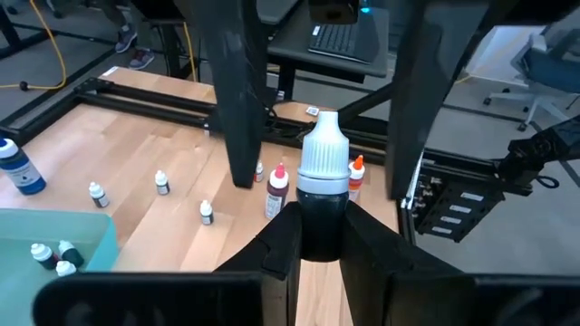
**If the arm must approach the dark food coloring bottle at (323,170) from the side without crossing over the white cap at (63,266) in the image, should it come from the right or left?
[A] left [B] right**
B

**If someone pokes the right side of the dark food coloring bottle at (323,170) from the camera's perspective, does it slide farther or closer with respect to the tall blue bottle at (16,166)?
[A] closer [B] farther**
A

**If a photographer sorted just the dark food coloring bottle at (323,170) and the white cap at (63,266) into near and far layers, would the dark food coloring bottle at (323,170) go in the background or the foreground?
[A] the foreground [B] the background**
A

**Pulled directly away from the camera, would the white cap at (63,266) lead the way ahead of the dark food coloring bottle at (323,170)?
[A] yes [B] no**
A

